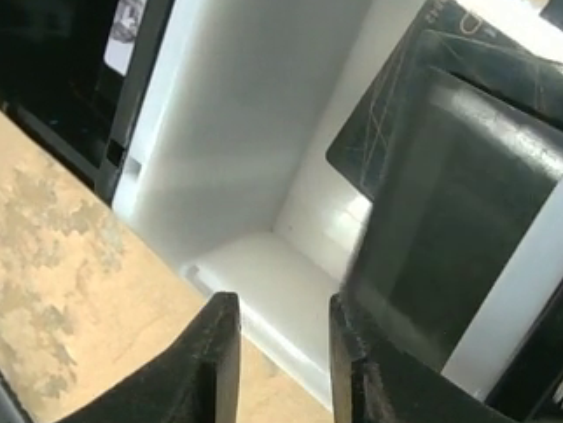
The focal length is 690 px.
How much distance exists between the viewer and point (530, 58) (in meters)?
0.19

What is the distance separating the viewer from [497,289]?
0.14 metres

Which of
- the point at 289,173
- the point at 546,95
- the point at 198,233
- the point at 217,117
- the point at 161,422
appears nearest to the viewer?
the point at 161,422

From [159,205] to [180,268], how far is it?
0.113 ft

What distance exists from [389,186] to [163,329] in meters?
0.15

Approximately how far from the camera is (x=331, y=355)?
0.14 metres

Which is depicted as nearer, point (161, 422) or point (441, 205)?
point (161, 422)

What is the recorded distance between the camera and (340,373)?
0.12 meters

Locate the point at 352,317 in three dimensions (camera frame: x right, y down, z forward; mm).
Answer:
(13, 19, 124)

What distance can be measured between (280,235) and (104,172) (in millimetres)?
79

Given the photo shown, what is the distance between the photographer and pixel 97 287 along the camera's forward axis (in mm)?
353

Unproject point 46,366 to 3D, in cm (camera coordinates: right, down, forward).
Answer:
(-13.6, 8.9, 39.4)

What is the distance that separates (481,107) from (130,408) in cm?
14.9

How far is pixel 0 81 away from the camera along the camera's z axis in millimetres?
293

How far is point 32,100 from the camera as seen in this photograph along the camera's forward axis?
0.30 meters

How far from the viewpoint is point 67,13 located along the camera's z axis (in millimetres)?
299

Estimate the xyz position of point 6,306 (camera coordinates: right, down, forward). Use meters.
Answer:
(-0.166, 0.058, 0.413)

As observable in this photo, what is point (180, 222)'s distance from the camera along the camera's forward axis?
22.4 cm

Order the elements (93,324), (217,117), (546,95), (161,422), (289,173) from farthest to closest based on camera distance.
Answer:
(93,324), (289,173), (217,117), (546,95), (161,422)

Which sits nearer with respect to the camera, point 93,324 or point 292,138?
point 292,138

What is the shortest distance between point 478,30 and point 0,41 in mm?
193

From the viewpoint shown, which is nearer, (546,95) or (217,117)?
(546,95)

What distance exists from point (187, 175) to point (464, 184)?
0.08 meters
